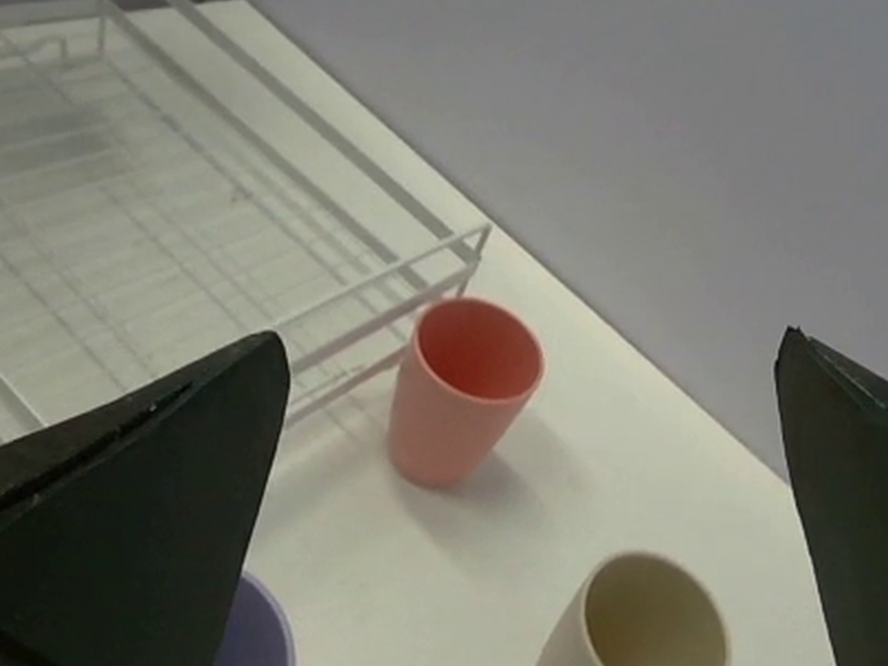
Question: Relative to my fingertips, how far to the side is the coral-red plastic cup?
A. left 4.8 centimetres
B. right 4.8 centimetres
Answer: A.

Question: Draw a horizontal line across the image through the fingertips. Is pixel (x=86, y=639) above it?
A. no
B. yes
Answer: A.

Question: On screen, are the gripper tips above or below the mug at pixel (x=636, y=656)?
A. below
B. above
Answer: B.

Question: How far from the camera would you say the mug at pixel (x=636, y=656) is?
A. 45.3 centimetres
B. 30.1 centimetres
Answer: A.

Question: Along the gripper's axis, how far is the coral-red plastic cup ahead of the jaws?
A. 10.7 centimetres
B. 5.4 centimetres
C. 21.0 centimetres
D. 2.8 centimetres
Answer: C.

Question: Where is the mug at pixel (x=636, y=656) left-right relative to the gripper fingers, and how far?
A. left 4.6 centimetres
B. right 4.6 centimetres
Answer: B.

